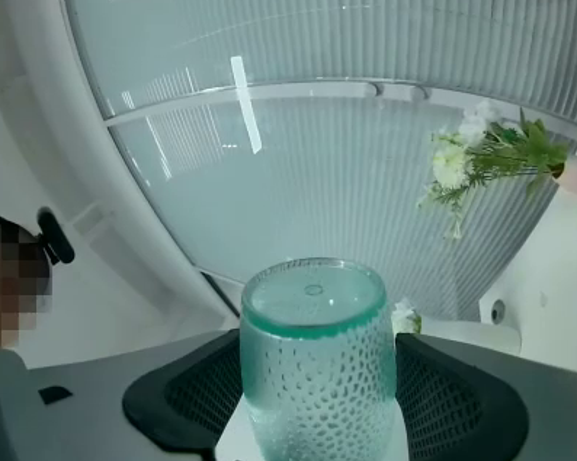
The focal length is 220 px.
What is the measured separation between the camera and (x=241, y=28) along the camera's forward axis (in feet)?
1.305

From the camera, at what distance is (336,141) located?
1.684 ft

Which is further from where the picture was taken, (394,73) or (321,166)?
(321,166)

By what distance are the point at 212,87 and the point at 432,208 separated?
0.702 meters

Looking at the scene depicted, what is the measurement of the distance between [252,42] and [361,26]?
0.253 metres

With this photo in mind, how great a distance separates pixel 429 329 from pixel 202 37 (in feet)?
2.853

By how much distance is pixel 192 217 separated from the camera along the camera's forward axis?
43.69 inches

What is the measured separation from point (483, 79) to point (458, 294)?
29.11 inches

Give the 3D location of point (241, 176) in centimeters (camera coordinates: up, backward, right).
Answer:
(18.7, -75.5, -16.5)

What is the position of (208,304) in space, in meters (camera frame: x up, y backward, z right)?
(-0.790, -2.262, -0.864)

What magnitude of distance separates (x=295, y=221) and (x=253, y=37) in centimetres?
57.5

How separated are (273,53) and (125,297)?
2755 mm

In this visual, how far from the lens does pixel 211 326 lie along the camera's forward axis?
232.6 cm

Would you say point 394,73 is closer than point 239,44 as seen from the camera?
Yes

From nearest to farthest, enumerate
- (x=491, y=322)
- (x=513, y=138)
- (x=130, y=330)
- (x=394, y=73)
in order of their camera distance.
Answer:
(x=513, y=138) → (x=394, y=73) → (x=491, y=322) → (x=130, y=330)

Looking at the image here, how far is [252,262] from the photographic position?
45.57 inches

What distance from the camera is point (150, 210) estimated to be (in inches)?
49.07

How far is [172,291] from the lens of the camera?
2.703 meters

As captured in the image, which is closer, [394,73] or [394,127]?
[394,73]

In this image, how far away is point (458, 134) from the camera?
0.686 feet

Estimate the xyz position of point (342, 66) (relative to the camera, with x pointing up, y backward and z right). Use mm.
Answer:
(341, -376, 102)

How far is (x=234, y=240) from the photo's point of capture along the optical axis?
1.081 m

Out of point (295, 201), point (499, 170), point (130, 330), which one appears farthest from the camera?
point (130, 330)
